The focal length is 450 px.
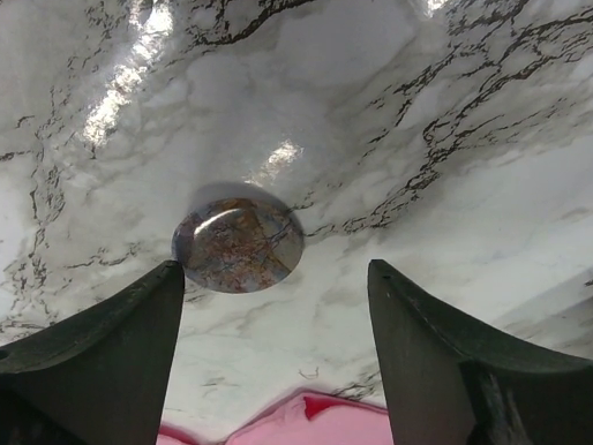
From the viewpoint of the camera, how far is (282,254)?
0.154m

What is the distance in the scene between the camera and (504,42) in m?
0.109

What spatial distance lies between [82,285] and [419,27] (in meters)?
0.151

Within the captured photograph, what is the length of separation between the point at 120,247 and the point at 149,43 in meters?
0.078

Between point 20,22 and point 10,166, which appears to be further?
point 10,166

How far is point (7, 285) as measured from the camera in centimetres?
17.8

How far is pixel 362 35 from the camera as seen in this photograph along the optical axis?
109 millimetres

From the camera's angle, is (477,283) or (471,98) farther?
(477,283)

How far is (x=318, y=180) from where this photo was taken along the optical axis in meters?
0.139

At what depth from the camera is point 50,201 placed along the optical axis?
14.8cm

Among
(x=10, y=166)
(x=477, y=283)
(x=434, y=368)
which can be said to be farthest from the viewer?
(x=477, y=283)

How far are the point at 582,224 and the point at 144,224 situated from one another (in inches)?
5.71

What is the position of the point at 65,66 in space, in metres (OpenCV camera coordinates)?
(-0.061, -0.041, 0.116)

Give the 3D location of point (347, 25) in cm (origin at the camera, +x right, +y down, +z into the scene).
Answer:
(1.2, -4.7, 10.7)

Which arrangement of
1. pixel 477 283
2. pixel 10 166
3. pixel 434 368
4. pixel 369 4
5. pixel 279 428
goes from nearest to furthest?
pixel 434 368 → pixel 369 4 → pixel 10 166 → pixel 477 283 → pixel 279 428

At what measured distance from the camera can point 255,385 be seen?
0.739ft

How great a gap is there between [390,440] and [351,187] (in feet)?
0.618

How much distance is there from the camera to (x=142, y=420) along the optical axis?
0.353 ft

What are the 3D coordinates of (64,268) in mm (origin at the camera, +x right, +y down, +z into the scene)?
(-88, 17, 170)

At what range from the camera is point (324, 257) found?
0.531 feet

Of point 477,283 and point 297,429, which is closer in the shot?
point 477,283

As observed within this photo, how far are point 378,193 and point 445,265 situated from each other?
0.043 m

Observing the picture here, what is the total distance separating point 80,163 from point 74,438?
0.088 metres
